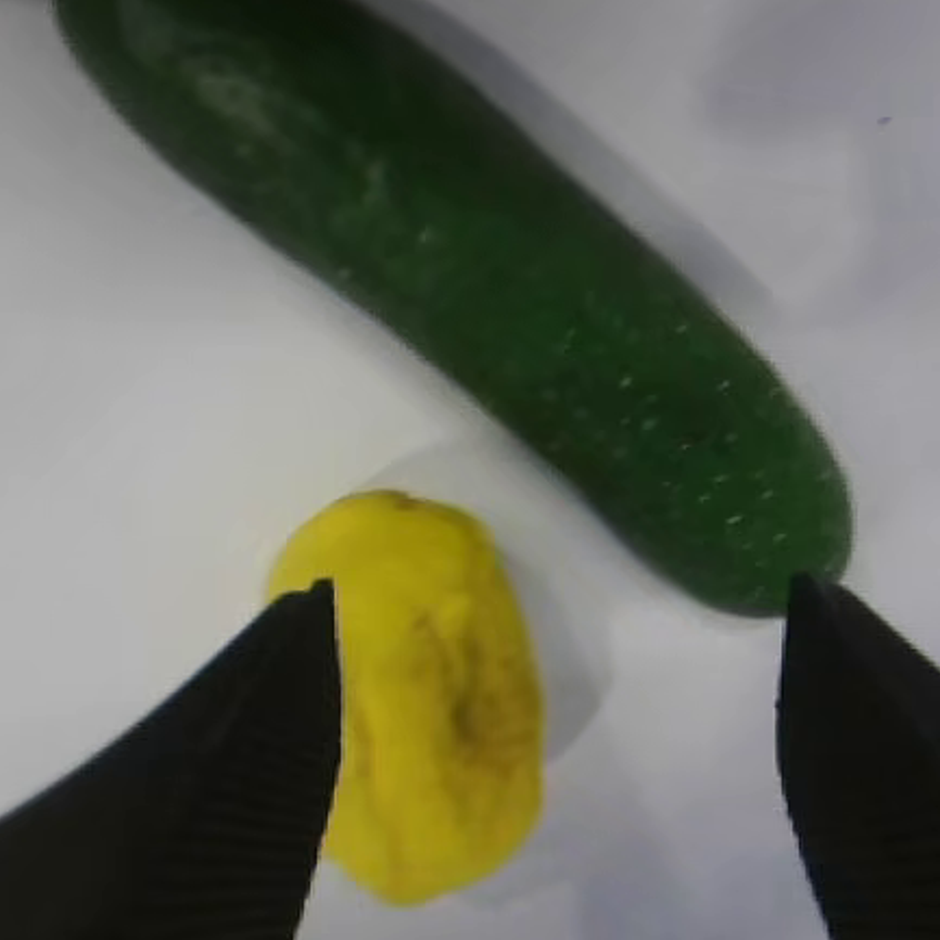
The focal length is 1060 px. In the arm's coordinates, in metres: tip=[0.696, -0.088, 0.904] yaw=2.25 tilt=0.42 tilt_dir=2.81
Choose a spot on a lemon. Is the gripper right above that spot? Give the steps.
Lemon: pixel (441, 778)
Going straight down, the gripper lands at: (414, 502)
Gap right in the picture ≈ -0.001 m
Gap up in the picture ≈ -0.040 m
Picture right, in the arm's axes = (cos(yaw), sin(yaw)) = (cos(2.25), sin(2.25)) = (-0.628, 0.778)
Picture up, in the arm's axes = (-sin(yaw), cos(yaw)) = (-0.778, -0.628)
Move = gap right × picture right + gap up × picture up = -0.001 × (-0.628, 0.778) + (-0.040) × (-0.778, -0.628) = (0.032, 0.024) m
Target = tip + move = (0.696, -0.088) + (0.032, 0.024) = (0.728, -0.064) m
Length of the move = √(0.032² + 0.024²) = 0.040 m
Lined up (within 0.02 m)? 0.040 ≥ 0.02, so no
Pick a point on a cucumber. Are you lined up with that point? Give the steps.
Cucumber: pixel (287, 100)
Going straight down, the gripper lands at: (414, 502)
Gap right in the picture ≈ -0.018 m
Gap up in the picture ≈ 0.064 m
Picture right, in the arm's axes = (cos(yaw), sin(yaw)) = (cos(2.25), sin(2.25)) = (-0.628, 0.778)
Picture up, in the arm's axes = (-sin(yaw), cos(yaw)) = (-0.778, -0.628)
Move = gap right × picture right + gap up × picture up = -0.018 × (-0.628, 0.778) + 0.064 × (-0.778, -0.628) = (-0.038, -0.054) m
Target = tip + move = (0.696, -0.088) + (-0.038, -0.054) = (0.658, -0.142) m
Length of the move = √((-0.038)² + (-0.054)²) = 0.066 m
Lined up (within 0.02 m)? 0.066 ≥ 0.02, so no
